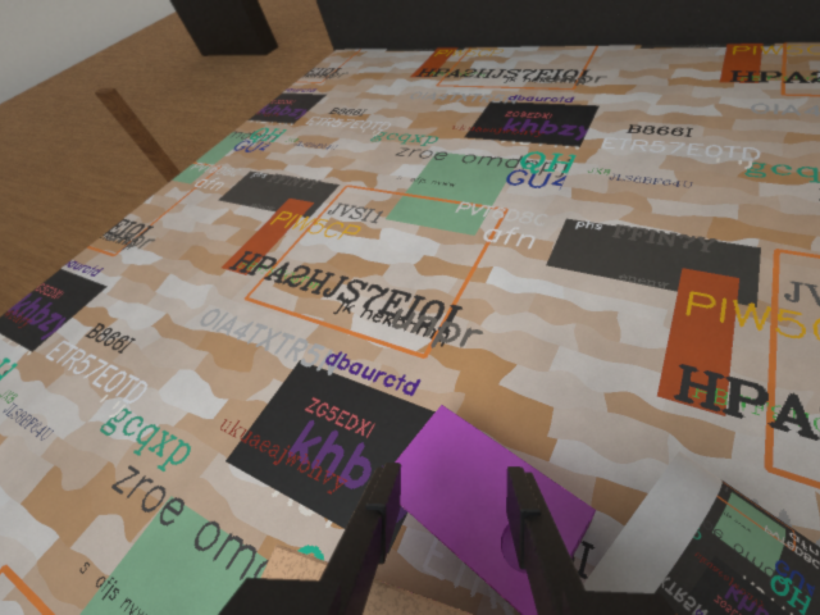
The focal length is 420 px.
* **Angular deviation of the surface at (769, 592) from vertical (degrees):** 86 degrees
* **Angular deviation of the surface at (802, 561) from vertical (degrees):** 60 degrees
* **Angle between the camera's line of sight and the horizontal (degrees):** 49 degrees
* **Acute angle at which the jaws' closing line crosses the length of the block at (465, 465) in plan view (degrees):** 37 degrees
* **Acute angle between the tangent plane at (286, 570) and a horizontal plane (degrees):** 0 degrees
